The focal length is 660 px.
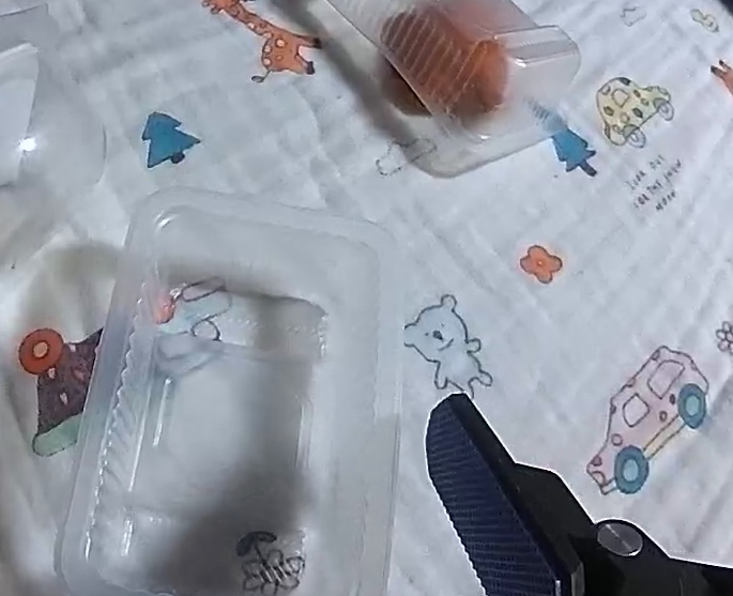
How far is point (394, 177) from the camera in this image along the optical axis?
0.186 metres

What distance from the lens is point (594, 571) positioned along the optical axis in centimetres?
8.0

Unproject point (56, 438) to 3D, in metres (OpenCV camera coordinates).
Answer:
(-0.066, 0.032, 0.131)

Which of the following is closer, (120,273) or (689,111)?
(120,273)

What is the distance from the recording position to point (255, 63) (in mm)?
192

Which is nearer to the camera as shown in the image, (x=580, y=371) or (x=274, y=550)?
(x=274, y=550)

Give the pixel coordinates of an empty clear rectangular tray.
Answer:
[229,423]

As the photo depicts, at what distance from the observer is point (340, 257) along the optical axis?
170 millimetres

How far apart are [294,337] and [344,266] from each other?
0.078 ft

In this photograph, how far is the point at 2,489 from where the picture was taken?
0.123 m

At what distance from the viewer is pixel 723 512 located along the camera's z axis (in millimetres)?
165

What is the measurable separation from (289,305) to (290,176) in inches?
1.52

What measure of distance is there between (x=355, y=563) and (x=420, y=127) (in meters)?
0.126

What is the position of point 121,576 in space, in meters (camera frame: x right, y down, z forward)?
(-0.048, 0.060, 0.123)

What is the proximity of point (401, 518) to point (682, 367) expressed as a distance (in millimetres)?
99

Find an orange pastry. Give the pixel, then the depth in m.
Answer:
[454,48], 0.191 m

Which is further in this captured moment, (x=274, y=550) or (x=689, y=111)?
(x=689, y=111)

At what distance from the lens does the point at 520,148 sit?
204 millimetres

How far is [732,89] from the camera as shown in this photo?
0.844 ft
